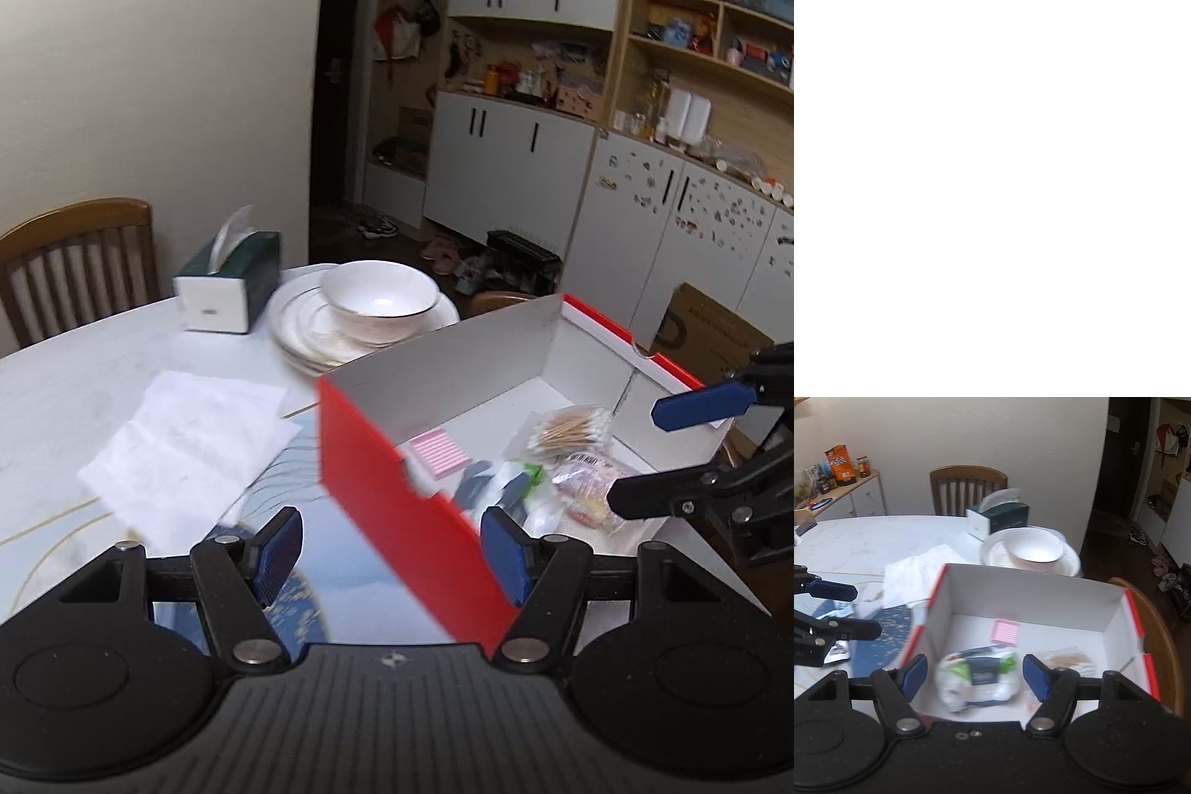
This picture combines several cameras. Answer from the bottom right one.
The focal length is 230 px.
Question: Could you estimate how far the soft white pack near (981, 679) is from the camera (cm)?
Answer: About 27.2 cm

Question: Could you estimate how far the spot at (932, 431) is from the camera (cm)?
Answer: About 97.2 cm

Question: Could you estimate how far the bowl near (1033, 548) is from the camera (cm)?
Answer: About 43.8 cm

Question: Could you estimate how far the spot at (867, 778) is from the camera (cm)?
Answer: About 3.1 cm

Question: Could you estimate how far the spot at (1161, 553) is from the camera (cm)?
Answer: About 200.0 cm

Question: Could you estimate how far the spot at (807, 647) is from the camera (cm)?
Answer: About 10.4 cm

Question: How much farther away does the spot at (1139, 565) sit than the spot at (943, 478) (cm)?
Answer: About 75.3 cm

